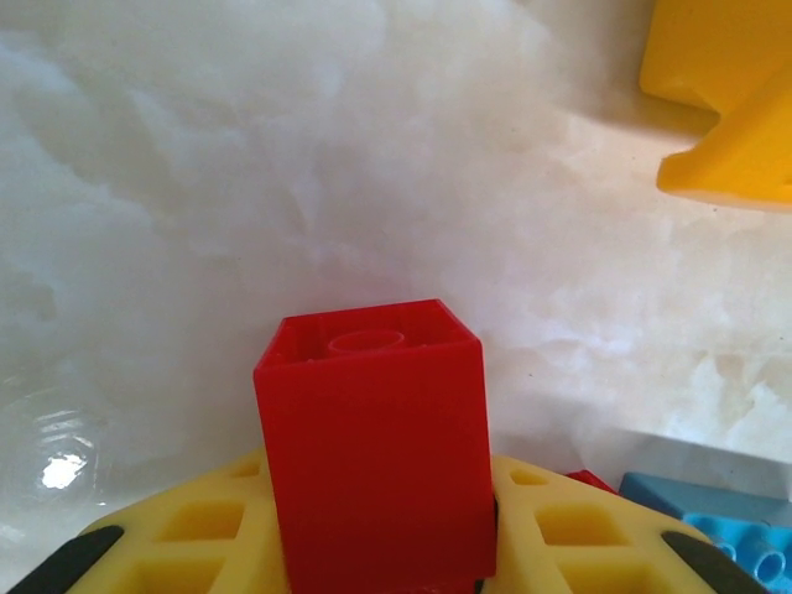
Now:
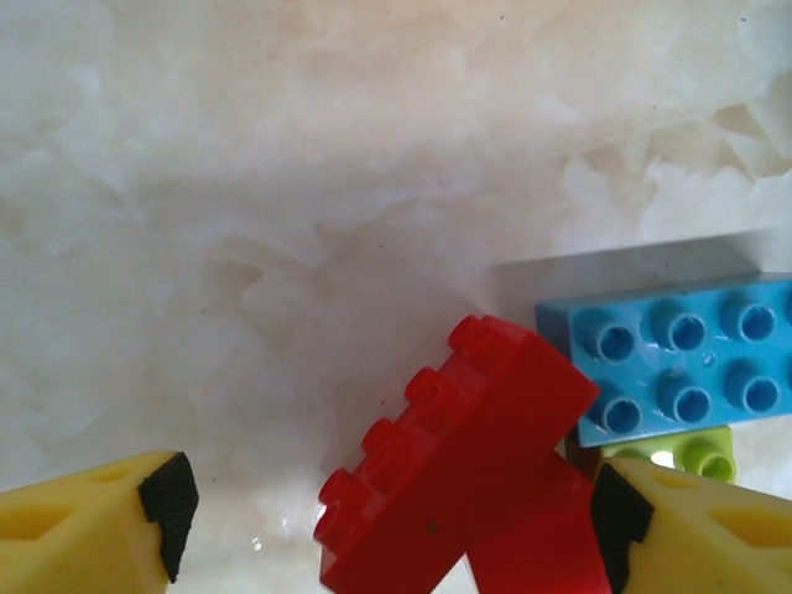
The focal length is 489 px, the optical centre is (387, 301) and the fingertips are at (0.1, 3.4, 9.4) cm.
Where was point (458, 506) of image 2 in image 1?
out of view
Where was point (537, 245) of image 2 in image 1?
[650, 421]
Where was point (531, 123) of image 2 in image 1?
[693, 312]
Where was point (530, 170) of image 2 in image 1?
[674, 353]
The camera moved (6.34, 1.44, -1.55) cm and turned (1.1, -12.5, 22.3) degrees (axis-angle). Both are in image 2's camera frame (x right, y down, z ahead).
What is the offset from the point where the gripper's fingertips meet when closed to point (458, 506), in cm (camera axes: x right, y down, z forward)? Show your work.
Match in image 1: out of view, so can't triangulate
Estimated depth ≈ 9.3 cm
Right of the camera = (x − centre x) × depth ÷ focal length = (458 − 387) × 9.3 ÷ 489 = 1.4 cm
Down from the camera = (y − centre y) × depth ÷ focal length = (506 − 301) × 9.3 ÷ 489 = 3.9 cm
From the fingertips = (right, down, depth) − fingertips = (1.4, 3.9, 9.3) − (0.1, 3.4, 9.4) = (1.3, 0.5, -0.1) cm
Would closing now pinch that exact spot? yes
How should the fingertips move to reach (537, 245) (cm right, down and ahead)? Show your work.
Match in image 1: (650, 421)
Lens distortion: small
With the camera's turn undone = (650, 421) rotated by (-1.1, 12.5, -22.3) degrees = (842, 301)
Shift in x = 842 − 537 = 305 px
Pixels from centre = 842 − 387 = 455 px
Depth = (focal length × move right − pixels from centre × move ahead) ÷ shift = (489 × 6.34 − 455 × (-1.55)) ÷ 305 = (3100.26 − (-705.25)) ÷ 305 = 3805.51 ÷ 305 = 12.5 cm
Right of the camera = (x − centre x) × depth ÷ focal length = (537 − 387) × 12.5 ÷ 489 = 3.8 cm
Down from the camera = (y − centre y) × depth ÷ focal length = (245 − 301) × 12.5 ÷ 489 = -1.4 cm
From the fingertips = (right, down, depth) − fingertips = (3.8, -1.4, 12.5) − (0.1, 3.4, 9.4) = (3.7, -4.8, 3.1) cm
Would closing now pinch that exact spot? no
